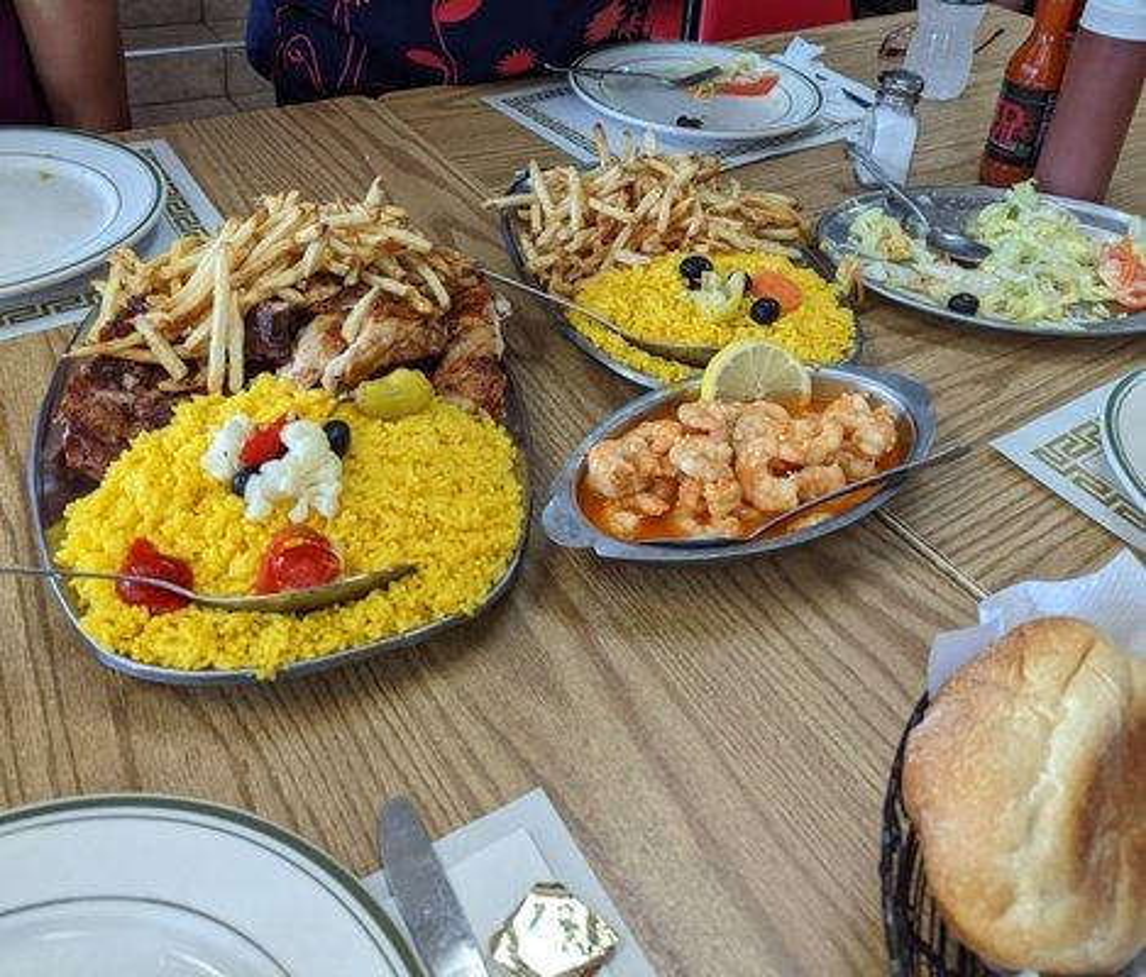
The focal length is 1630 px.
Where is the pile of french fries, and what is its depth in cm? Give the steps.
Position in the image: (257, 274)
Endpoints: (72, 352), (458, 255)
Apparent span = √((458 − 72)² + (352 − 255)²) = 398 px
Real span ≈ 24.2 cm
Depth = focal length × real span / apparent span = 1630 × 24.2 / 398 = 99.1 cm
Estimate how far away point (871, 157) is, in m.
1.283
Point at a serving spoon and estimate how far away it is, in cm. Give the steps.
Position in the image: (817, 501)
Endpoints: (643, 543), (968, 448)
Apparent span = √((968 − 643)² + (543 − 448)²) = 339 px
Real span ≈ 19.0 cm
Depth = focal length × real span / apparent span = 1630 × 19.0 / 339 = 91.4 cm
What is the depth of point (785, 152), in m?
1.346
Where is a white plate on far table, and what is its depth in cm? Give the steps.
Position in the image: (680, 101)
Endpoints: (570, 76), (822, 108)
Apparent span = √((822 − 570)² + (108 − 76)²) = 254 px
Real span ≈ 21.7 cm
Depth = focal length × real span / apparent span = 1630 × 21.7 / 254 = 139.3 cm
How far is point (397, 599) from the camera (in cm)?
82.7
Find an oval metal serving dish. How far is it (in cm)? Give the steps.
Position in the image: (72, 484)
Endpoints: (37, 528), (507, 587)
Apparent span = √((507 − 37)² + (587 − 528)²) = 474 px
Real span ≈ 25.9 cm
Depth = focal length × real span / apparent span = 1630 × 25.9 / 474 = 89.1 cm
